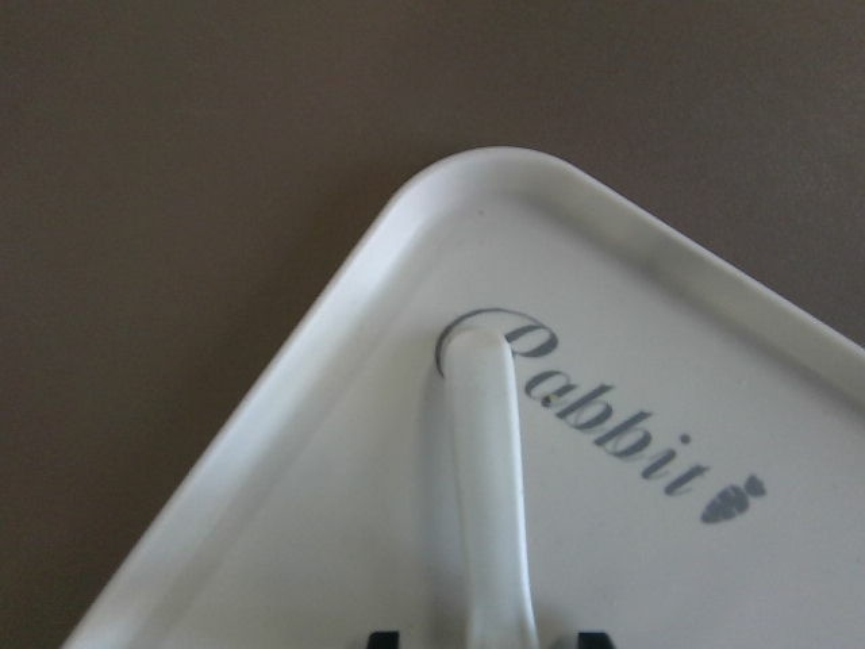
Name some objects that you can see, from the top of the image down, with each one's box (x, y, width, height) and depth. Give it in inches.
1. white tray: [66, 149, 799, 500], 6.2 in
2. white plastic stick: [443, 329, 95, 320], 6.1 in

